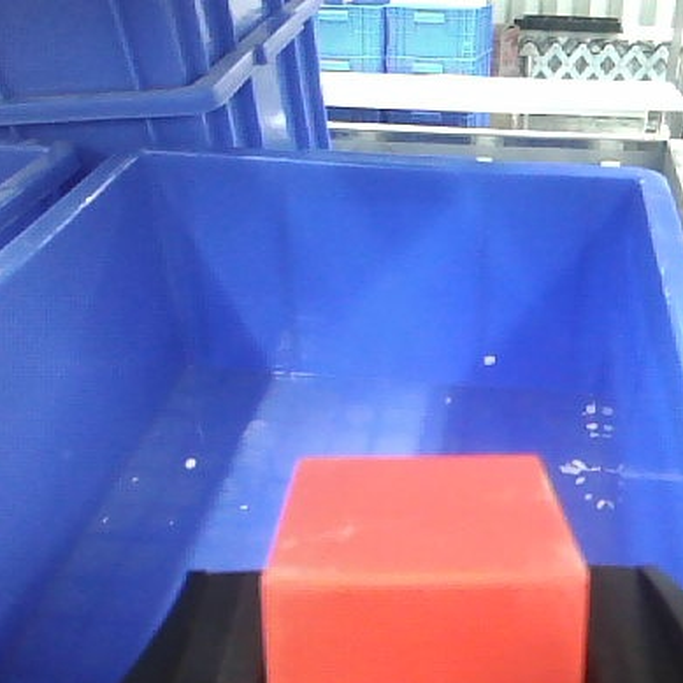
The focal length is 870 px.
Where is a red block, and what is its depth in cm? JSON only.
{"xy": [425, 641], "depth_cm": 9.2}
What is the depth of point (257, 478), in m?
0.56
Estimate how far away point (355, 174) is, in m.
0.56
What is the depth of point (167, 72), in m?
0.58
